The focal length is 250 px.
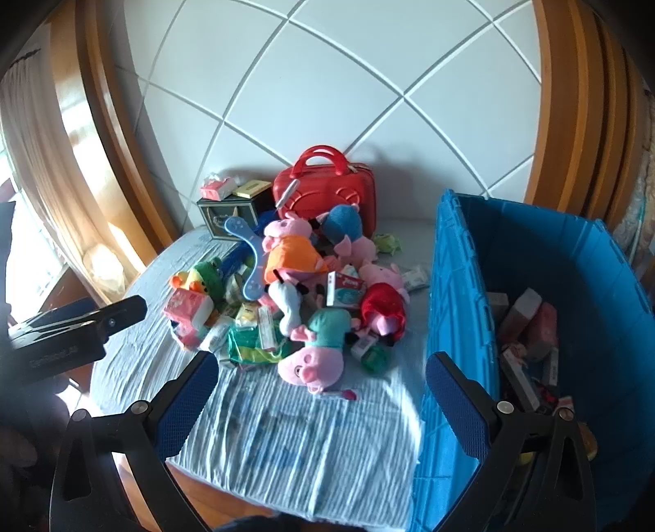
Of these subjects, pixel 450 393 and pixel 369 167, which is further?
pixel 369 167

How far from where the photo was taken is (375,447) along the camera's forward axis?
37.3cm

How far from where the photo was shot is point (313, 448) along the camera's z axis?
39.2 centimetres

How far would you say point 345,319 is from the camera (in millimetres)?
497

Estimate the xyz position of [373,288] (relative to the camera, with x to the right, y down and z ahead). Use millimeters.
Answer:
(107, 24, 531)

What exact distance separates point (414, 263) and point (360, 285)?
0.237 meters

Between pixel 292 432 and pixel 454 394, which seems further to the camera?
pixel 292 432

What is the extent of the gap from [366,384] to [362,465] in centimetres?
16.8

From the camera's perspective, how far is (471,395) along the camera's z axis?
2.89 inches

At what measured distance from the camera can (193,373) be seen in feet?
0.290

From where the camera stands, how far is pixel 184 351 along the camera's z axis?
0.577 metres

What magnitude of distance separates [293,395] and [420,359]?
0.914ft

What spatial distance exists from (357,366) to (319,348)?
0.308ft

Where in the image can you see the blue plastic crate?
(459,294)

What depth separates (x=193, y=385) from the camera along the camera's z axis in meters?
0.086

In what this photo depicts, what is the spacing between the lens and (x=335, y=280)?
20.05 inches

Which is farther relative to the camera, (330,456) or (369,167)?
(369,167)

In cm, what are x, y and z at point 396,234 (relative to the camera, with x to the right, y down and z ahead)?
(23.9, -13.8, 78.7)
